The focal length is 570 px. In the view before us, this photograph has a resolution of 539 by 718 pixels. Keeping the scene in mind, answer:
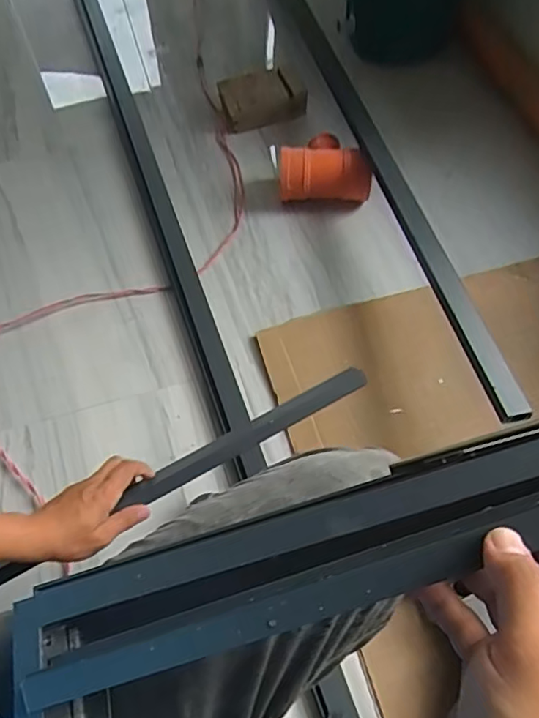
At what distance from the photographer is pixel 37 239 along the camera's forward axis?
107.4 centimetres

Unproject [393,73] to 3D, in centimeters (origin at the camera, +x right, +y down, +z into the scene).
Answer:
(27.0, -62.1, 130.1)

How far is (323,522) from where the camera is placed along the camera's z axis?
0.304 m

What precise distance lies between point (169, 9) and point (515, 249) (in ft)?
3.118

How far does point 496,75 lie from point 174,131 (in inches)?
26.75

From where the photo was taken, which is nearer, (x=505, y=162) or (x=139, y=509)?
(x=139, y=509)

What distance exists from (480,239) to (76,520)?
116.8cm

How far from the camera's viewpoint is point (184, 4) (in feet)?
4.238

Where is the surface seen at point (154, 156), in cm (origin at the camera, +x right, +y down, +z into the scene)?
(-21.1, -36.7, 106.2)

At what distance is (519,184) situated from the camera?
130.6cm

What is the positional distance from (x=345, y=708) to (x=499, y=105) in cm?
120.1

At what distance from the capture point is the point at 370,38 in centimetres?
126.3

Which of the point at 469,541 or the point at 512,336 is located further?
the point at 512,336

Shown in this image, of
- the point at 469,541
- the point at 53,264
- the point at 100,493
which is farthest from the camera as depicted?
the point at 53,264

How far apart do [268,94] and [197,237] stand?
346mm

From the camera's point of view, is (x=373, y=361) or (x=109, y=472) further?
(x=373, y=361)

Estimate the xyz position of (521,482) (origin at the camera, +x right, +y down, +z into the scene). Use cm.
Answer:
(12.5, 6.2, 28.4)

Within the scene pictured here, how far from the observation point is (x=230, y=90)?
45.07 inches

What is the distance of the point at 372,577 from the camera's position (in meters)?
0.261

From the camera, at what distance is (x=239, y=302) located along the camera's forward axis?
95.4 centimetres

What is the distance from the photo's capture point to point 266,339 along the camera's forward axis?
2.987 ft

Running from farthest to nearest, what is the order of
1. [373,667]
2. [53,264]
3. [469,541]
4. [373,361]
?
[53,264] → [373,361] → [373,667] → [469,541]

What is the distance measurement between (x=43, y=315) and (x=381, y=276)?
572mm
